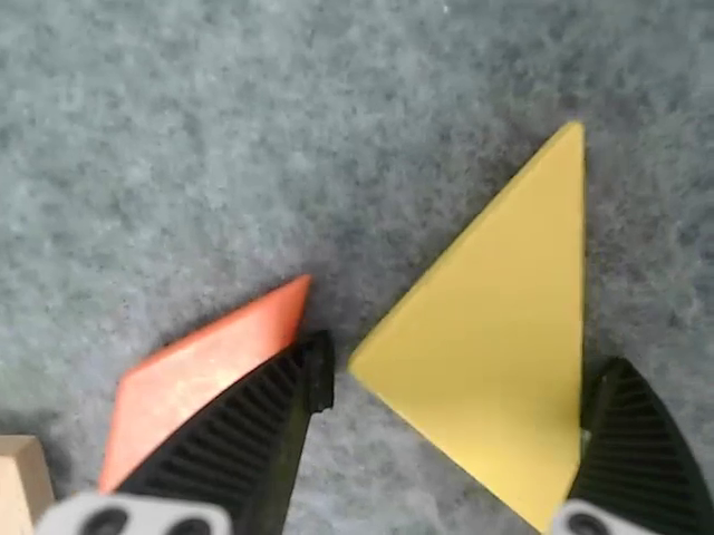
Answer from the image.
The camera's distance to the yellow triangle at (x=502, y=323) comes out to 10.8 cm.
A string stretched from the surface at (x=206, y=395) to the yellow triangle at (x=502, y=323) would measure 6.9 cm.
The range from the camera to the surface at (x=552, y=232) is 10.3 cm.
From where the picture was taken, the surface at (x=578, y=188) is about 10.3 cm away.
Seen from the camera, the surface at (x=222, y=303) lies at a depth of 12.4 cm.
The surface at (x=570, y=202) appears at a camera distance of 10.3 cm.
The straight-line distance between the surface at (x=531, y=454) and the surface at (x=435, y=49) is 9.1 cm.
